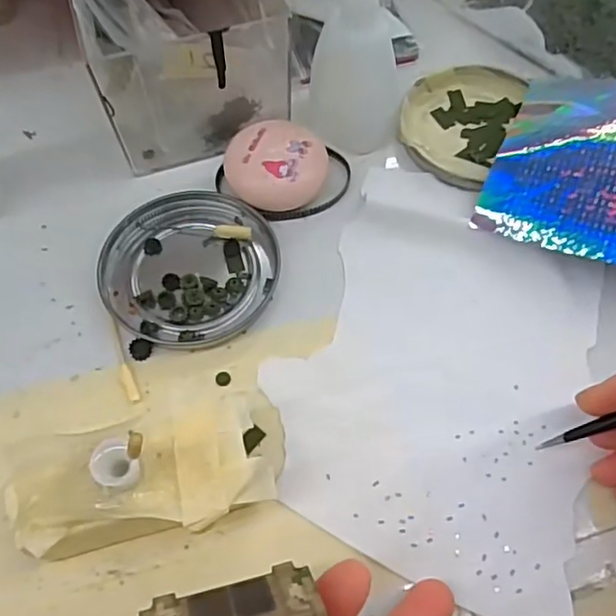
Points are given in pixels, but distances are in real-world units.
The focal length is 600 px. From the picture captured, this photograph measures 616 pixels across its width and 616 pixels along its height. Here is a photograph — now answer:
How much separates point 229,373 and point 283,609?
10.6 centimetres

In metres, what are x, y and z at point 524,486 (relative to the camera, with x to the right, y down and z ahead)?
(0.083, 0.069, 0.232)

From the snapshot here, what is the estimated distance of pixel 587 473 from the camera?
0.23 metres

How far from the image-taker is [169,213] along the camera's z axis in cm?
29.4

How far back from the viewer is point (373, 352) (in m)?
0.26

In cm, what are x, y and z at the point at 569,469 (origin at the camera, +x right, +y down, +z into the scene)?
(10.2, 6.3, 23.5)

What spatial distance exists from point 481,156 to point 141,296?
0.598 feet

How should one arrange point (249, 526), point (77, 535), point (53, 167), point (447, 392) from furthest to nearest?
point (53, 167) > point (447, 392) > point (249, 526) > point (77, 535)

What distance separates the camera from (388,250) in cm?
27.9

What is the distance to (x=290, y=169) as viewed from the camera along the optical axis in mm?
278

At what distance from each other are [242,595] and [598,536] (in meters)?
0.14

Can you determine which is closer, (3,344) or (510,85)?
(3,344)

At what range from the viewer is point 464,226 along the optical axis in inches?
11.08

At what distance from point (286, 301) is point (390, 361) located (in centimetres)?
5.4

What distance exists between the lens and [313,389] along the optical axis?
25.1cm

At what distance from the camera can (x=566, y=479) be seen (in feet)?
0.76

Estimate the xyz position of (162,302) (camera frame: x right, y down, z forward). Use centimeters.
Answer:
(-6.5, -0.2, 26.9)

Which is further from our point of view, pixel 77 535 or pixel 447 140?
pixel 447 140

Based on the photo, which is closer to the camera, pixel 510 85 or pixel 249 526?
pixel 249 526

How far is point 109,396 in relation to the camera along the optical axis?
0.25 meters

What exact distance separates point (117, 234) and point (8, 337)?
0.214 ft

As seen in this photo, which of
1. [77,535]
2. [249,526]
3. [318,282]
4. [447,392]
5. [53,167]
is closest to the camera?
[77,535]

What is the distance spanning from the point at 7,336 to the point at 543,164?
0.26 m
